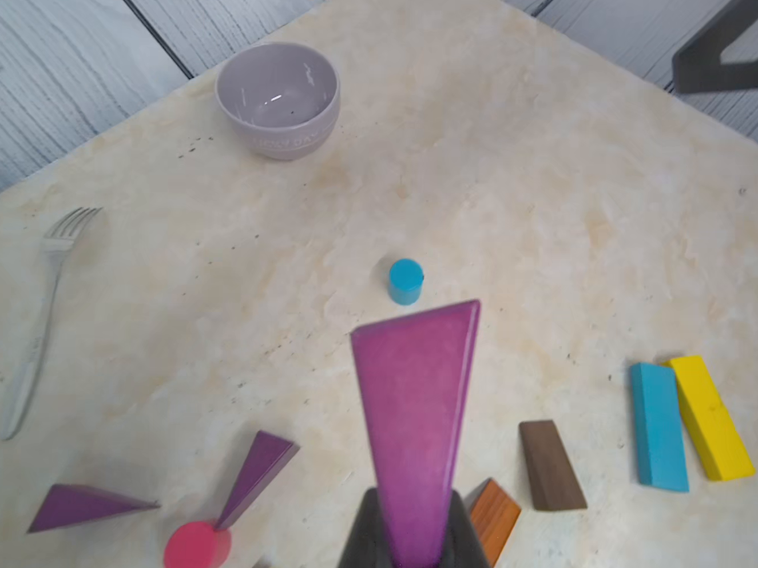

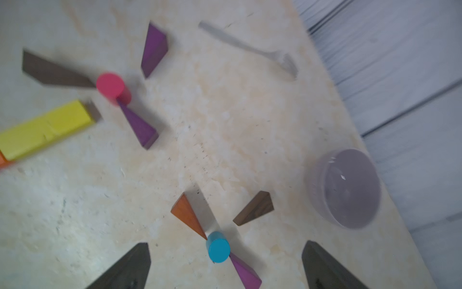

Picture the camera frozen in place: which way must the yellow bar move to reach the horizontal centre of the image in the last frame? right
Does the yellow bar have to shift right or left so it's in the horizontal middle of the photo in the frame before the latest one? left
